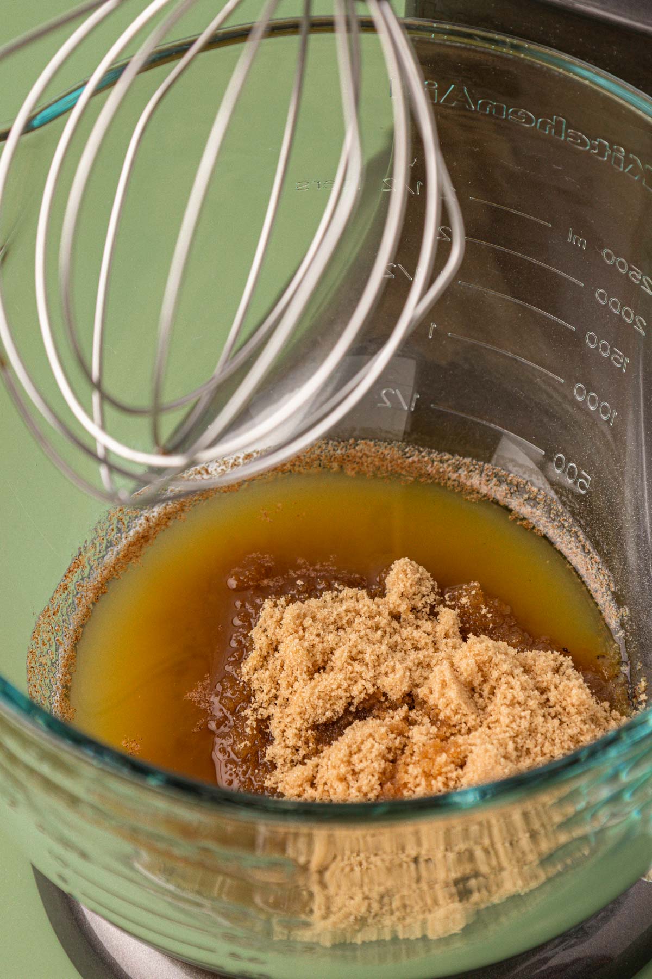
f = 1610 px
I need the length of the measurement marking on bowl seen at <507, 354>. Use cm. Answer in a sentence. The actual length of the measurement marking on bowl seen at <507, 354> is close to 3.4 cm.
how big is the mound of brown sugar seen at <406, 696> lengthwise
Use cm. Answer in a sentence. Lengthwise, the mound of brown sugar seen at <406, 696> comes in at around 8.9 cm.
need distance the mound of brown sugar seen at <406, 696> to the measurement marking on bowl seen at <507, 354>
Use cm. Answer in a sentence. The vector from the mound of brown sugar seen at <406, 696> to the measurement marking on bowl seen at <507, 354> has a length of 11.7 cm.
